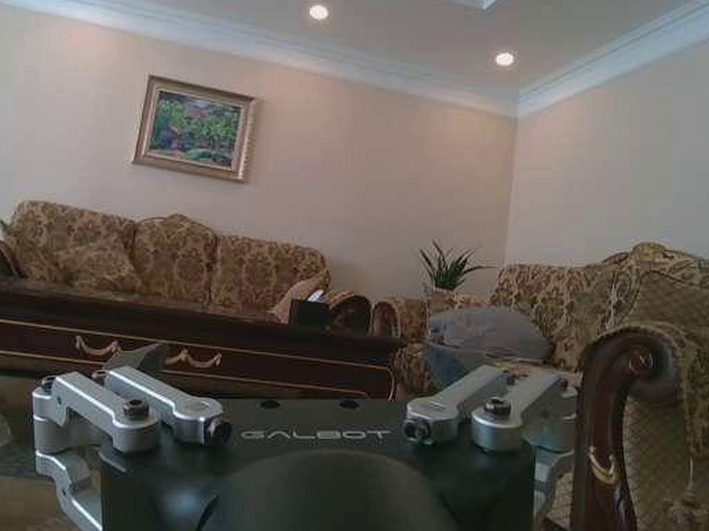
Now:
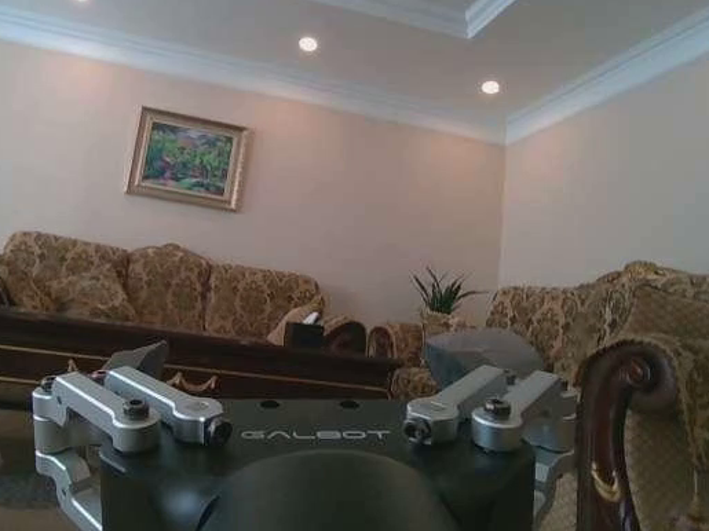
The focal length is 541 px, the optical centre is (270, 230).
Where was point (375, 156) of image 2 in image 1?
[384, 128]
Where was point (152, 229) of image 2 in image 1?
[158, 199]
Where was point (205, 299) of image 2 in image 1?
[211, 270]
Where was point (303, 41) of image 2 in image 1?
[314, 10]
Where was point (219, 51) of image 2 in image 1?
[228, 18]
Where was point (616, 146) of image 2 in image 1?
[630, 123]
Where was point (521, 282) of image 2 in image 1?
[527, 260]
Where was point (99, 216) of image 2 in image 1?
[106, 186]
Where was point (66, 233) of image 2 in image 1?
[73, 202]
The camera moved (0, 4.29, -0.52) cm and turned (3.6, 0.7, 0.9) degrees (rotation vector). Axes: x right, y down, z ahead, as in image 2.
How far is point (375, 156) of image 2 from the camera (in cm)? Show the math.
In image 1: (384, 128)
Lens distortion: small
Without the rotation = (384, 128) rotated by (-3.6, -0.7, -0.9) degrees = (375, 161)
Parallax in y = 161 - 156 = 5 px, too small to triangulate
Estimated depth ≈ 425.7 cm
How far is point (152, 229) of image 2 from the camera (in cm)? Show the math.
In image 1: (158, 199)
Lens distortion: small
Without the rotation = (158, 199) rotated by (-3.6, -0.7, -0.9) degrees = (151, 235)
Parallax in y = 235 - 229 = 6 px, too small to triangulate
Estimated depth ≈ 379.3 cm
